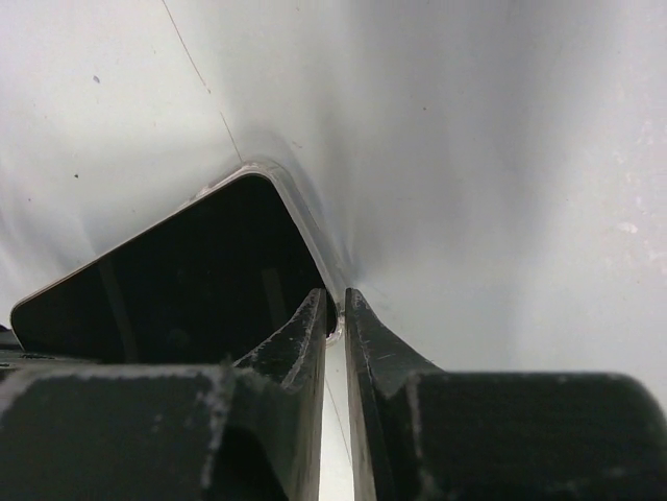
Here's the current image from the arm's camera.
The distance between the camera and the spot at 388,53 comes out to 13.4 cm.
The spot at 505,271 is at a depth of 14.0 cm.
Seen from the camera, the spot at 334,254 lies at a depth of 17.0 cm.
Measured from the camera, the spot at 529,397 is 3.4 cm away.
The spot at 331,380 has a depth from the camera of 18.7 cm.
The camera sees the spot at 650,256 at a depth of 11.8 cm.
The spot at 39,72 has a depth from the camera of 21.9 cm.
